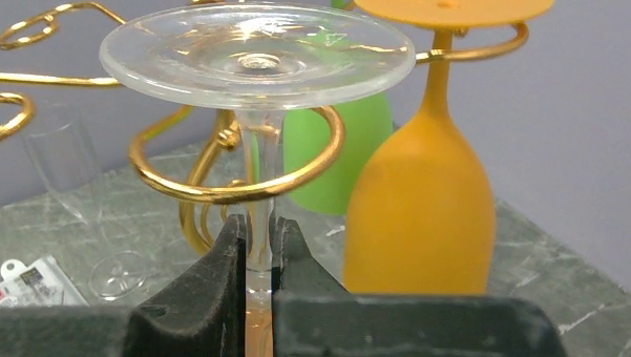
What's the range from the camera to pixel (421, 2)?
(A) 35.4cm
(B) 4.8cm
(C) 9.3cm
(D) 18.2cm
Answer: (D)
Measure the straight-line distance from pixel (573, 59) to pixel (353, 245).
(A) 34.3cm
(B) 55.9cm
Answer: (A)
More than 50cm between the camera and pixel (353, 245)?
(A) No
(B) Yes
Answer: (A)
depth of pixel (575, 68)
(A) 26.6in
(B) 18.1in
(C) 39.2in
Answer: (B)
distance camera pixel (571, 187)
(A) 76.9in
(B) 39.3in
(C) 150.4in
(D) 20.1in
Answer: (D)
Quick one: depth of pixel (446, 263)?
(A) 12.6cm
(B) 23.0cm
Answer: (B)
